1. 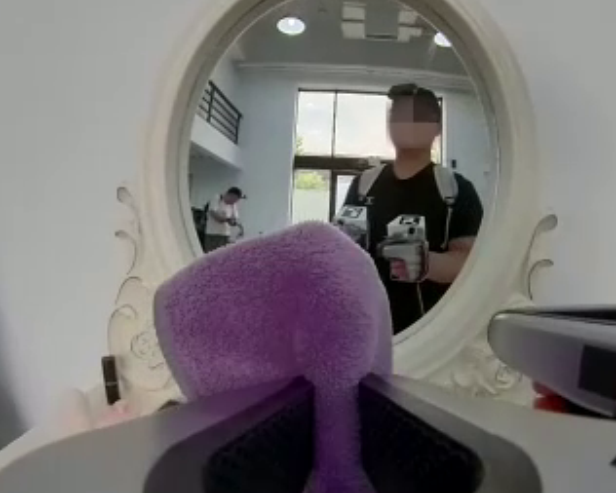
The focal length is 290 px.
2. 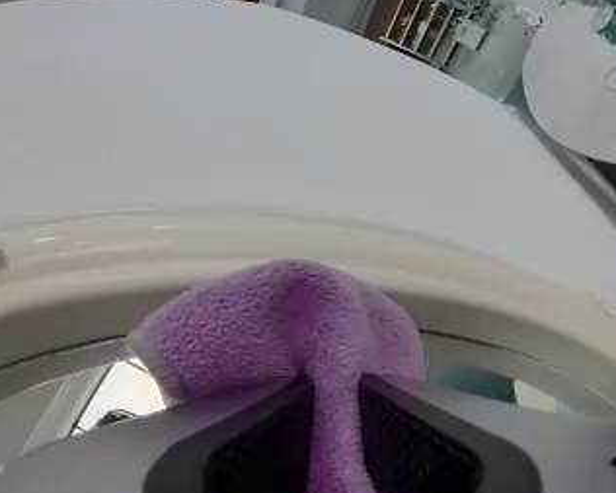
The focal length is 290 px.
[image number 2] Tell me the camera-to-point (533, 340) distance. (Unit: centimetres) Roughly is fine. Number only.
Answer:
15
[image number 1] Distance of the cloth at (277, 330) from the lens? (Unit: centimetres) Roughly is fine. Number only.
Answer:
11
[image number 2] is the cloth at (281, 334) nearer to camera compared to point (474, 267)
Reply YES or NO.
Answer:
YES.
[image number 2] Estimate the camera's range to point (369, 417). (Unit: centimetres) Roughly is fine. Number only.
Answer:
10
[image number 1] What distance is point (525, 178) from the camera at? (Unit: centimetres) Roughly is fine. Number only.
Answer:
32
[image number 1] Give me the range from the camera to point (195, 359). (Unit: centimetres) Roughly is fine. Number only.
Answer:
11
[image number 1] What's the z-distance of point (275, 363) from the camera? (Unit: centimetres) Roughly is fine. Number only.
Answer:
11
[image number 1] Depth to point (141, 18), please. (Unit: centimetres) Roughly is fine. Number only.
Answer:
36
